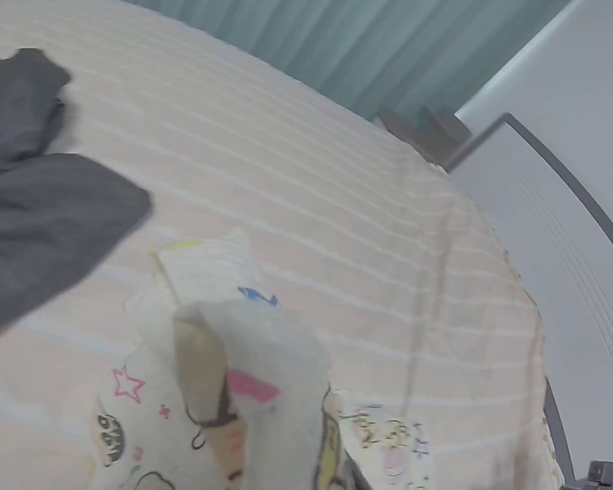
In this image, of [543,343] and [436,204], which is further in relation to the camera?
[436,204]

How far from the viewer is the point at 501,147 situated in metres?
1.19

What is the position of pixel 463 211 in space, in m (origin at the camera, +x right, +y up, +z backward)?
(0.481, 0.110, -0.842)

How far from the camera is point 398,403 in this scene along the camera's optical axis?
0.37 m

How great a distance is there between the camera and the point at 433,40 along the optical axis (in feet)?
4.09

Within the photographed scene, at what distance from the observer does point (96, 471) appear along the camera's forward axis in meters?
0.16

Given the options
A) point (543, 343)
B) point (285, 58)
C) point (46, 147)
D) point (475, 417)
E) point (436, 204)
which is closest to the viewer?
point (46, 147)

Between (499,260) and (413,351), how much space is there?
1.702 ft

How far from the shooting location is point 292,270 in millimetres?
418

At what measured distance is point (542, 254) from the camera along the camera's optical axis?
86.4cm

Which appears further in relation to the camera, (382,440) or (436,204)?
(436,204)

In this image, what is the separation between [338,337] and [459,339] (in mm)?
323

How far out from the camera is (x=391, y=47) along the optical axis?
1.25m

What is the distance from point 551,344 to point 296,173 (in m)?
0.92

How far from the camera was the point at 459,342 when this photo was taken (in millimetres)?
539

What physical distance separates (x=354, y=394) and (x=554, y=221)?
1.02 m

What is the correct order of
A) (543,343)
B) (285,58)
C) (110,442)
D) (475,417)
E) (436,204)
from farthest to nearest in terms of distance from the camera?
1. (285,58)
2. (436,204)
3. (543,343)
4. (475,417)
5. (110,442)

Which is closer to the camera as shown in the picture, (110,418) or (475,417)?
(110,418)

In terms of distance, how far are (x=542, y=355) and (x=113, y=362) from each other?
2.998 feet

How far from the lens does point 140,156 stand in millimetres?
388

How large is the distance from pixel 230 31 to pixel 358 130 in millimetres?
764

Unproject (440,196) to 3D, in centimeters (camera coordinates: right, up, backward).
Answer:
(41.7, 15.7, -87.3)

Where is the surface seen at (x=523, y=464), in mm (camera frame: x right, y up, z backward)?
(455, -438, -414)
